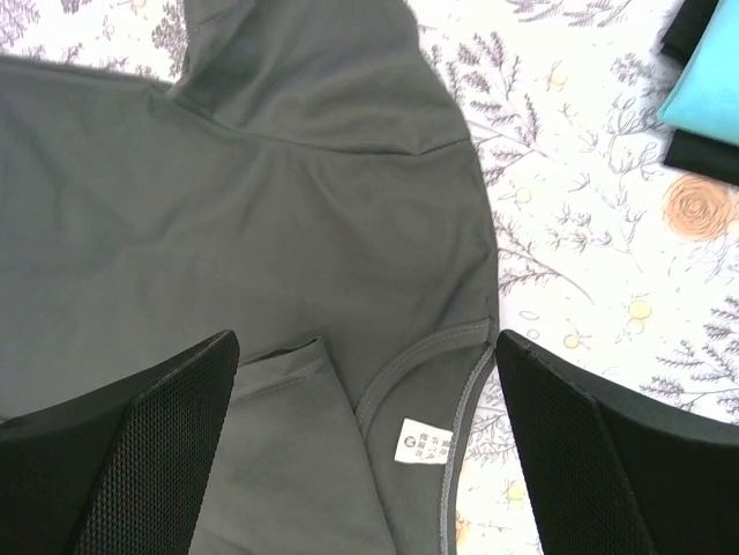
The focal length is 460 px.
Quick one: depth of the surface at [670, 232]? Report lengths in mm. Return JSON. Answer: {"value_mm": 256}
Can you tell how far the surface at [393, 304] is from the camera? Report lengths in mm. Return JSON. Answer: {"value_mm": 273}
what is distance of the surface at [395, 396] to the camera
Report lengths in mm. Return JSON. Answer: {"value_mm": 276}
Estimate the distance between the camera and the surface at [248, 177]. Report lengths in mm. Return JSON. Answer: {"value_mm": 277}
